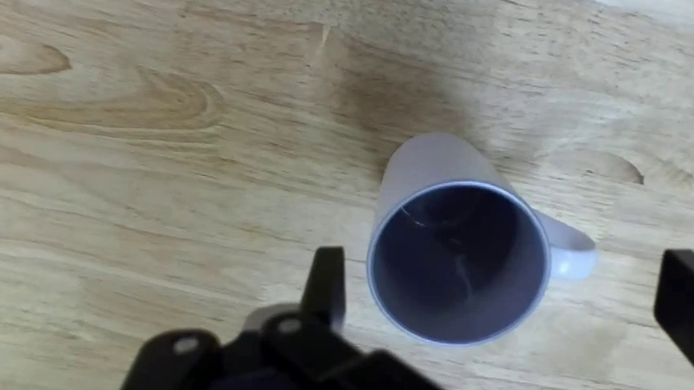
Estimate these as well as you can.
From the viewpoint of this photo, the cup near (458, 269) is 33.6 cm away.
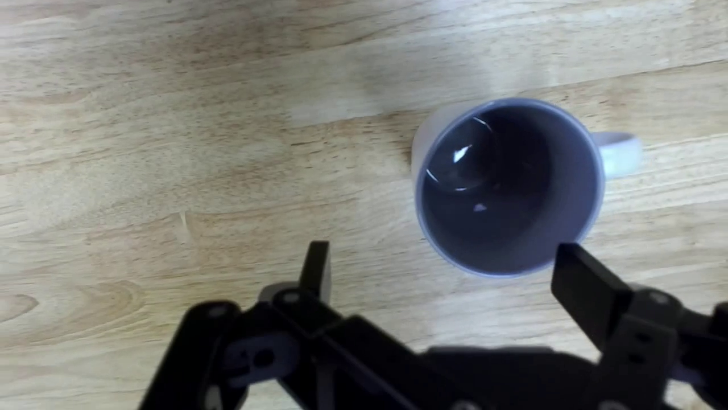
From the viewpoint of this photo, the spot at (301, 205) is 32.6 cm away.
